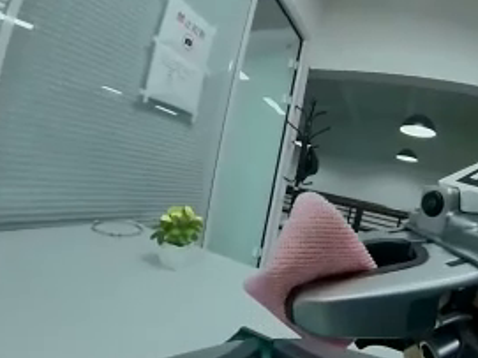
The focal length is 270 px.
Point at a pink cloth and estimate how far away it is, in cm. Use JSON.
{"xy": [320, 246], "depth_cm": 12.4}
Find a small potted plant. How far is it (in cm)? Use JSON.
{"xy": [179, 228], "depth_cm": 61.4}
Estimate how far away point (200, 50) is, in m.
1.070
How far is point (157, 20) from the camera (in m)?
0.846
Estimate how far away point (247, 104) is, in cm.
170.3
